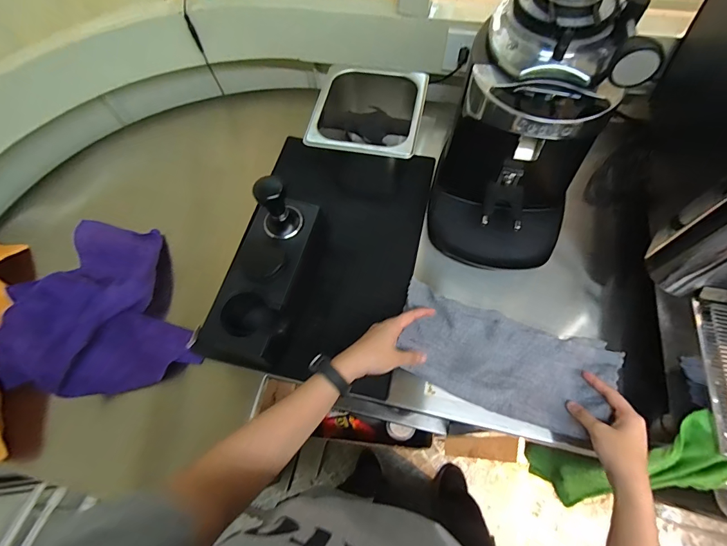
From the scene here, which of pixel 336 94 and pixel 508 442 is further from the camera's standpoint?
pixel 508 442

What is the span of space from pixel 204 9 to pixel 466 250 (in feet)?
2.144

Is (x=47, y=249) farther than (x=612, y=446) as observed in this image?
Yes

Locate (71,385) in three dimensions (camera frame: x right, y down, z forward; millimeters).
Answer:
(-406, 156, 510)

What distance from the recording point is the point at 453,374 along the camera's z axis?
1.640ft

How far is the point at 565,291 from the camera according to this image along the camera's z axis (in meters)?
0.928

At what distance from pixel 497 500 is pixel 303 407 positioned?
1069 mm

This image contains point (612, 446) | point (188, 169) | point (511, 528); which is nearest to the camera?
point (612, 446)

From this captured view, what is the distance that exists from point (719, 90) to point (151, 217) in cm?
110.8

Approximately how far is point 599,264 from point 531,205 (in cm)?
23.2

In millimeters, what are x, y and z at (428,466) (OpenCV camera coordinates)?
(213, 637, 1209)

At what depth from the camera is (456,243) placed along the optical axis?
58.5cm

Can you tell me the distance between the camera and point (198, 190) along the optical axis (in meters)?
0.992

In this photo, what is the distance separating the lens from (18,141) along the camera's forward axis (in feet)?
2.280

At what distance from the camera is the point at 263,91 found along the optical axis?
850 millimetres

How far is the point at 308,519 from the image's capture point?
0.278 meters

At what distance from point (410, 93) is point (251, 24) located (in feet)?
1.316

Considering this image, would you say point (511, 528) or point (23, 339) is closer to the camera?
point (23, 339)

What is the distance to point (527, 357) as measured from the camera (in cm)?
51.5

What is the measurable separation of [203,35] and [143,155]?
1.036 ft

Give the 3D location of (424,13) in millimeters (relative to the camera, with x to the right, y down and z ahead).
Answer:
(102, -434, 613)

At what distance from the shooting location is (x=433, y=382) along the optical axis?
1.633 feet

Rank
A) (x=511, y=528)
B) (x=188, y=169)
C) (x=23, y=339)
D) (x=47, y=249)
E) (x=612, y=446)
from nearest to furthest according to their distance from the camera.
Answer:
(x=612, y=446)
(x=23, y=339)
(x=47, y=249)
(x=188, y=169)
(x=511, y=528)
